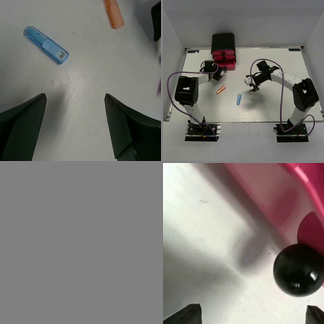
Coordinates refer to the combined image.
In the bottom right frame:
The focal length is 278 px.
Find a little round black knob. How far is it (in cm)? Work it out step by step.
Location: (299, 269)
Endpoints: (275, 258), (322, 282)
Apparent size = √((322 - 275)² + (282 - 258)²) = 53 px
Physical size ≈ 3.0 cm
Depth = focal length × physical size / apparent size = 278 × 3.0 / 53 = 15.7 cm
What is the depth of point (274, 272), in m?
0.158
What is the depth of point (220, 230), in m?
0.153
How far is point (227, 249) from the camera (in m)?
0.163
